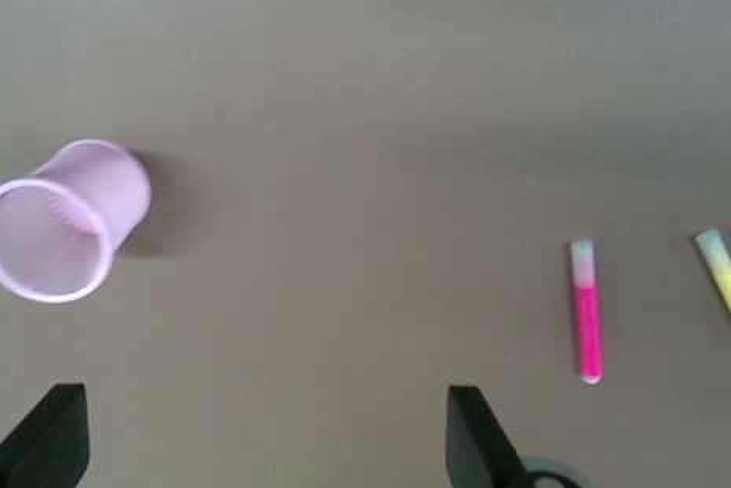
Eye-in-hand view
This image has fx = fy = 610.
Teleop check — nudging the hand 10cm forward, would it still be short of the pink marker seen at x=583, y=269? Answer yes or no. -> yes
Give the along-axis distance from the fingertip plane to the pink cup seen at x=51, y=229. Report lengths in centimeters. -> About 30.7cm along the axis.
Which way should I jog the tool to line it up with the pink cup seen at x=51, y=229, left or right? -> Pretty sure it's left.
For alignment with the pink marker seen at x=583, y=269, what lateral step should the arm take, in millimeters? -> Around 228mm right.
